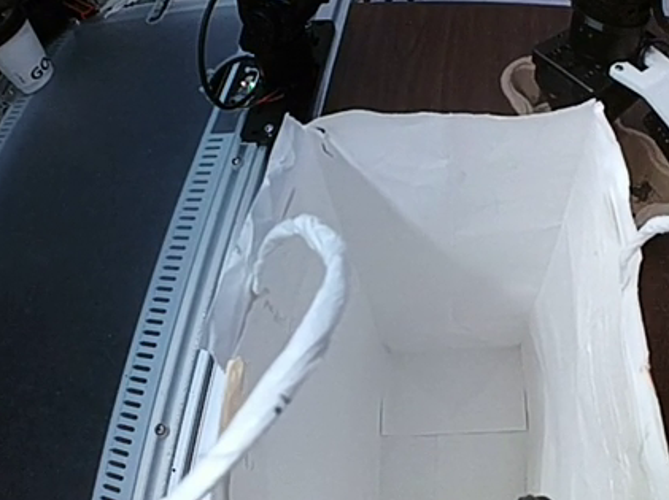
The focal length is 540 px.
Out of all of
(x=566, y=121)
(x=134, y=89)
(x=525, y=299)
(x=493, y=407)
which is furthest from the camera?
(x=134, y=89)

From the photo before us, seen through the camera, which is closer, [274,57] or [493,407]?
[493,407]

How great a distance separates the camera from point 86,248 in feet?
1.732

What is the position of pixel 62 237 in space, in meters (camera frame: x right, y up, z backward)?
(-0.299, 0.013, -0.544)

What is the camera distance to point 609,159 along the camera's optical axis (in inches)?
6.55

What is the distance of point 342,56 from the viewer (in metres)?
0.602

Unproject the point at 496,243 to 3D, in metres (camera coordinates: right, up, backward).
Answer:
(0.078, 0.003, -0.252)

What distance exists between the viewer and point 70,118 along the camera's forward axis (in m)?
0.644

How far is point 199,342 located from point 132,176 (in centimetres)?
22.0

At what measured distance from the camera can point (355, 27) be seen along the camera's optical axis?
62.6 centimetres

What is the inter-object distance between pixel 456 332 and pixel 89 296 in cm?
35.3

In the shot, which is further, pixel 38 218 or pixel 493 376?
pixel 38 218

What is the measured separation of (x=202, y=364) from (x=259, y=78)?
0.328m

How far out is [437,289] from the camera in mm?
306

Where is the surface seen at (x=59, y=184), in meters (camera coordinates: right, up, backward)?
(-0.328, 0.077, -0.585)

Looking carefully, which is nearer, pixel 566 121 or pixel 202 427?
pixel 566 121

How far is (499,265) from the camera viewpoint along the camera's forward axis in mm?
271

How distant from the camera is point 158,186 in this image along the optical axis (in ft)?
1.807

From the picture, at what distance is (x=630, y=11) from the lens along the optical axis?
0.973ft

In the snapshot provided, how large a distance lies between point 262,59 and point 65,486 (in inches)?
17.86

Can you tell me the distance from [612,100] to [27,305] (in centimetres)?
57.6

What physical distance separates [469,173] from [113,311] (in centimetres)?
39.2

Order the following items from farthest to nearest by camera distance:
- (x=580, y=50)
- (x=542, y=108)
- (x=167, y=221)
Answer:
(x=167, y=221) → (x=542, y=108) → (x=580, y=50)
